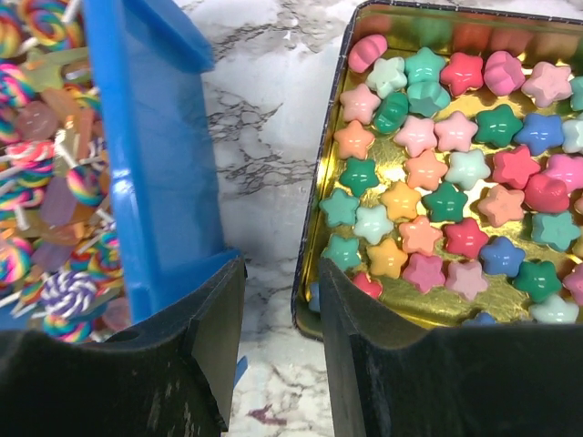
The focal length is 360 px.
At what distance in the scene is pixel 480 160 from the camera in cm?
19.9

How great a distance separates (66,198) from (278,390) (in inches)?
7.01

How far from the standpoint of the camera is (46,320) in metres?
0.206

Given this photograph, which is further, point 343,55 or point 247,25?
point 247,25

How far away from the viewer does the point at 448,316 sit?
8.33 inches

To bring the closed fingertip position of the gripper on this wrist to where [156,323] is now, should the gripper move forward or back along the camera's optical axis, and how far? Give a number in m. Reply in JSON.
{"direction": "back", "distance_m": 0.066}

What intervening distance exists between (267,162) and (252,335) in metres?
0.118

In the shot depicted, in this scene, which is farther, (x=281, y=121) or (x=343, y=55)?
(x=281, y=121)

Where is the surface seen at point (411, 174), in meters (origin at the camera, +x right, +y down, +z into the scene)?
(0.068, -0.027, 0.207)

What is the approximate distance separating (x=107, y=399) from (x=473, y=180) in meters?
0.204

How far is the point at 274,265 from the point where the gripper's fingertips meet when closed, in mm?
91

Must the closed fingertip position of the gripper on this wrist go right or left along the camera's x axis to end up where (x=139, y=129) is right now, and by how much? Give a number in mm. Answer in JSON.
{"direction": "left", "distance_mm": 55}

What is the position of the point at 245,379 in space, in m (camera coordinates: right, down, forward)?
(-0.034, 0.110, 0.247)

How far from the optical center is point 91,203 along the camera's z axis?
189 millimetres

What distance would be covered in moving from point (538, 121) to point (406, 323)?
0.569 feet

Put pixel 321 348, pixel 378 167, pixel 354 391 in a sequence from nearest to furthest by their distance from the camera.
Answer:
pixel 354 391 < pixel 378 167 < pixel 321 348

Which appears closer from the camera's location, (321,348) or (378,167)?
(378,167)

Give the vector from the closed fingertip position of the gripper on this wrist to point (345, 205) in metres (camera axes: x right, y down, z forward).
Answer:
(0.036, -0.029, 0.063)

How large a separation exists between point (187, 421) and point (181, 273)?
0.093m

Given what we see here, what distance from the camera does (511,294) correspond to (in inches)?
8.14

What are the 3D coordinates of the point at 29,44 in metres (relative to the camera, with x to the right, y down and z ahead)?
(-0.133, -0.089, 0.178)

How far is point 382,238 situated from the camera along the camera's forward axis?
0.214 meters

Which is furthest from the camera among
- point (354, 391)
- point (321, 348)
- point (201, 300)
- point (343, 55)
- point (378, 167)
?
point (321, 348)

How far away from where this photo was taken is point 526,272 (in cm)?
19.8

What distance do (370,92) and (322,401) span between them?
200 millimetres

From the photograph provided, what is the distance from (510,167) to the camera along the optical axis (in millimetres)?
193

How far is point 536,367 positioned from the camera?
0.031 meters
